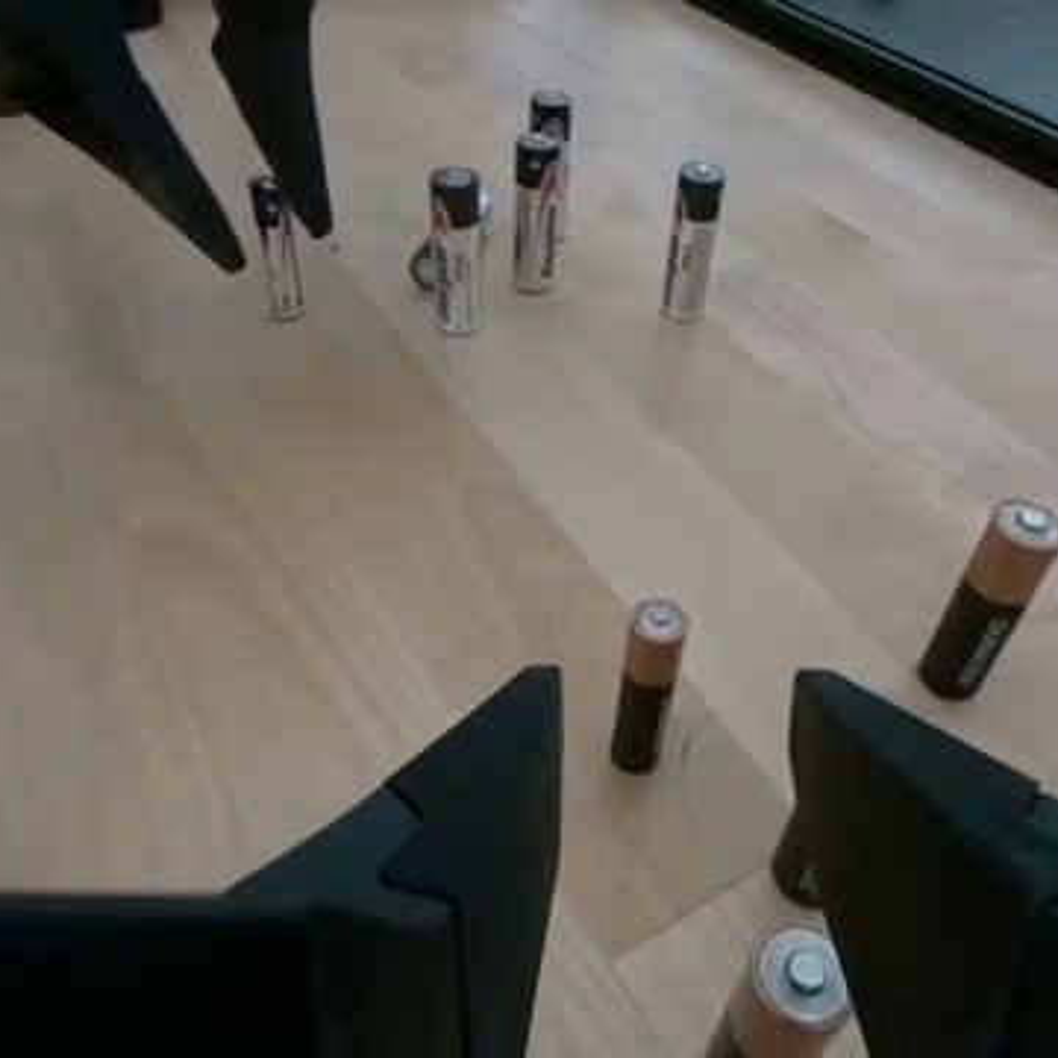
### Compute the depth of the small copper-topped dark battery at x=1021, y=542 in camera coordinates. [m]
0.174

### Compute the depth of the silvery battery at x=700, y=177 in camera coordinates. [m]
0.276

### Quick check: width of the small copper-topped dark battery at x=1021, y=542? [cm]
1.3

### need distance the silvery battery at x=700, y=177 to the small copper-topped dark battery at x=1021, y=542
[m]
0.153

